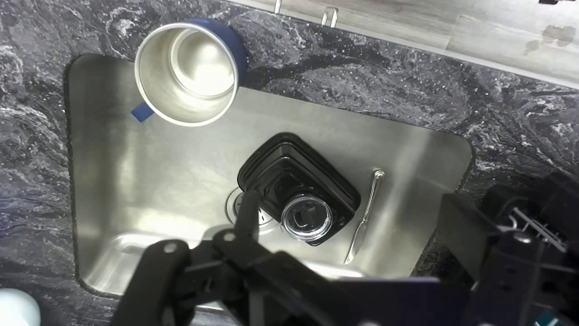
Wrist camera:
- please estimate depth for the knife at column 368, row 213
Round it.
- approx. 64cm
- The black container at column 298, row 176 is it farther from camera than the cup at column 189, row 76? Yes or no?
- yes
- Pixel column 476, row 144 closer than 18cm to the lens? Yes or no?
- no
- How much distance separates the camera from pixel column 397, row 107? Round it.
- approx. 40cm
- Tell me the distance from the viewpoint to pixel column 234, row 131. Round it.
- approx. 56cm
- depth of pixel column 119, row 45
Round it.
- approx. 37cm
